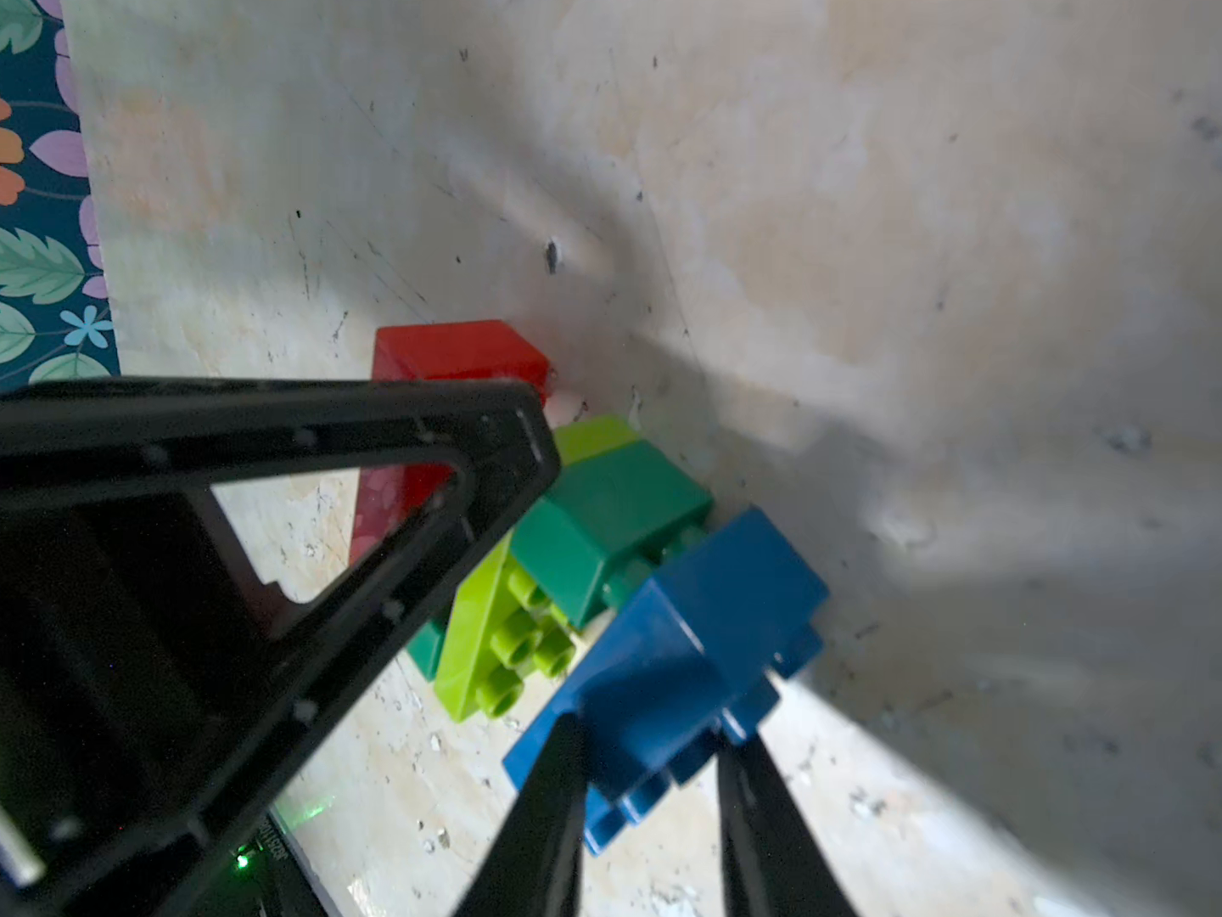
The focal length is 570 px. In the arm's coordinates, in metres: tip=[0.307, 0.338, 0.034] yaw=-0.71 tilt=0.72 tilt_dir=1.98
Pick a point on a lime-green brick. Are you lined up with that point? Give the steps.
Lime-green brick: pixel (493, 651)
Spot straight below the gripper: (641, 739)
Offset right in the image ≈ -0.031 m
Offset up in the image ≈ 0.007 m
Image right, in the arm's axes = (cos(yaw), sin(yaw)) = (cos(-0.71), sin(-0.71)) = (0.758, -0.652)
Image up, in the arm's axes = (-sin(yaw), cos(yaw)) = (0.652, 0.758)
Move = offset right · image right + offset up · image up = -0.031 · (0.758, -0.652) + 0.007 · (0.652, 0.758) = (-0.019, 0.026) m
Target = tip + move = (0.307, 0.338) + (-0.019, 0.026) = (0.288, 0.364) m
Distance to move = √((-0.019)² + 0.026²) = 0.032 m
Lined up (within 0.02 m)? 0.032 ≥ 0.02, so no
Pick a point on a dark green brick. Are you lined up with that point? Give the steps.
Dark green brick: pixel (608, 520)
Spot straight below the gripper: (641, 739)
Offset right in the image ≈ -0.007 m
Offset up in the image ≈ 0.035 m
Image right, in the arm's axes = (cos(yaw), sin(yaw)) = (cos(-0.71), sin(-0.71)) = (0.758, -0.652)
Image up, in the arm's axes = (-sin(yaw), cos(yaw)) = (0.652, 0.758)
Move = offset right · image right + offset up · image up = -0.007 · (0.758, -0.652) + 0.035 · (0.652, 0.758) = (0.018, 0.031) m
Target = tip + move = (0.307, 0.338) + (0.018, 0.031) = (0.325, 0.369) m
Distance to move = √(0.018² + 0.031²) = 0.036 m
Lined up (within 0.02 m)? 0.036 ≥ 0.02, so no
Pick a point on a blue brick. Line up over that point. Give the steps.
Blue brick: pixel (687, 651)
Spot straight below the gripper: (641, 739)
Offset right in the image ≈ 0.013 m
Offset up in the image ≈ 0.023 m
Image right, in the arm's axes = (cos(yaw), sin(yaw)) = (cos(-0.71), sin(-0.71)) = (0.758, -0.652)
Image up, in the arm's axes = (-sin(yaw), cos(yaw)) = (0.652, 0.758)
Move = offset right · image right + offset up · image up = 0.013 · (0.758, -0.652) + 0.023 · (0.652, 0.758) = (0.025, 0.009) m
Target = tip + move = (0.307, 0.338) + (0.025, 0.009) = (0.332, 0.347) m
Distance to move = √(0.025² + 0.009²) = 0.027 m
Lined up before moving (within 0.02 m)? 0.027 ≥ 0.02, so no
